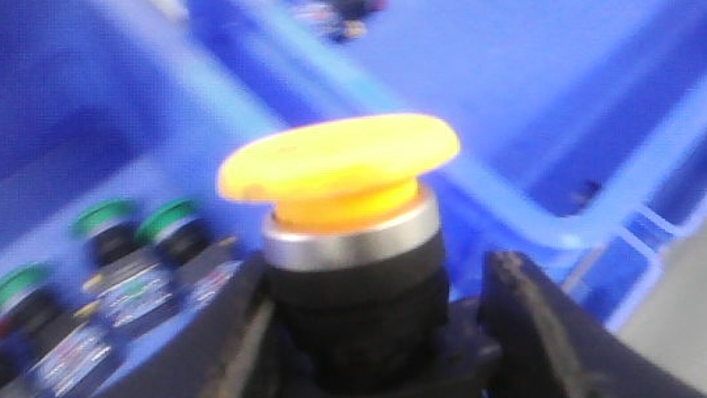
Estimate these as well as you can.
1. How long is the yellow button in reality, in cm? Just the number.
3.2
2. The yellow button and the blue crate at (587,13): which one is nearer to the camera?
yellow button
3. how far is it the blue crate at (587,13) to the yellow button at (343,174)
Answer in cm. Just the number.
53.7
